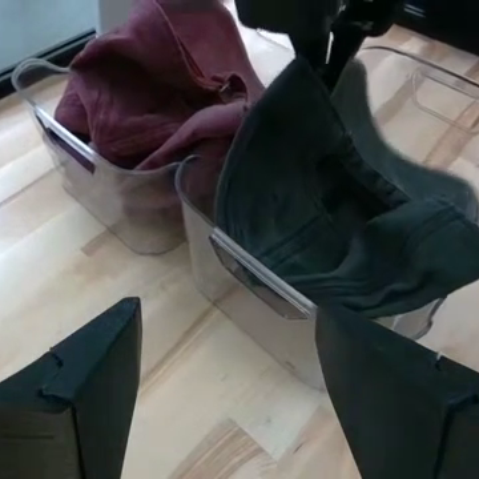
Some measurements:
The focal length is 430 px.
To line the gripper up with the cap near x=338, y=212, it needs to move 4 inches to the right.
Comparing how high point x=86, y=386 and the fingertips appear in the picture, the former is lower.
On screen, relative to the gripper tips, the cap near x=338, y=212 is higher.
